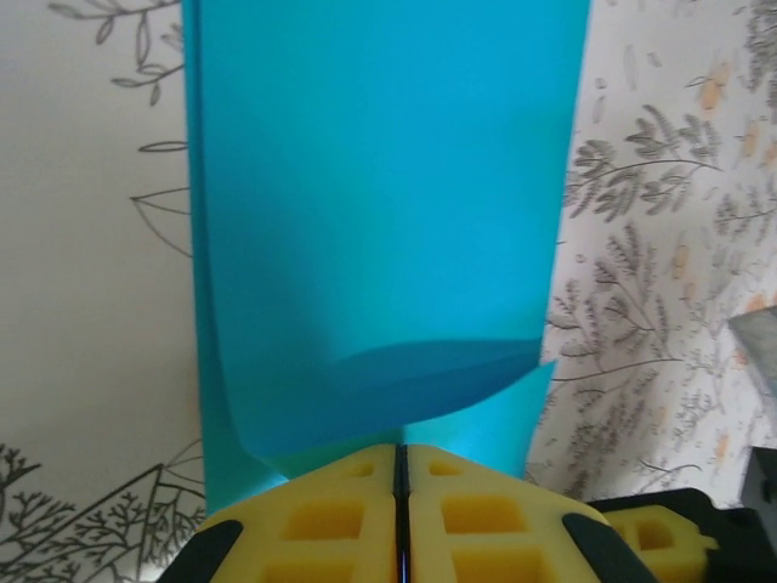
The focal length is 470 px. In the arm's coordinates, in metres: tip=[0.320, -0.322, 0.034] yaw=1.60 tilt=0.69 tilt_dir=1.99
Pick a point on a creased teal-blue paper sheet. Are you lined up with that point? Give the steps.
Creased teal-blue paper sheet: pixel (379, 142)
Where the gripper would land if lowered straight down: (359, 435)
Error right in the picture ≈ 0.006 m
Error up in the picture ≈ 0.063 m
Picture right, in the arm's axes = (cos(yaw), sin(yaw)) = (cos(1.60), sin(1.60)) = (-0.029, 1.000)
Picture up, in the arm's axes = (-sin(yaw), cos(yaw)) = (-1.000, -0.029)
Move = error right · picture right + error up · picture up = 0.006 · (-0.029, 1.000) + 0.063 · (-1.000, -0.029) = (-0.063, 0.004) m
Goal = tip + move = (0.320, -0.322) + (-0.063, 0.004) = (0.257, -0.318) m
Length of the move = √((-0.063)² + 0.004²) = 0.063 m
Lined up (within 0.02 m)? 0.063 ≥ 0.02, so no
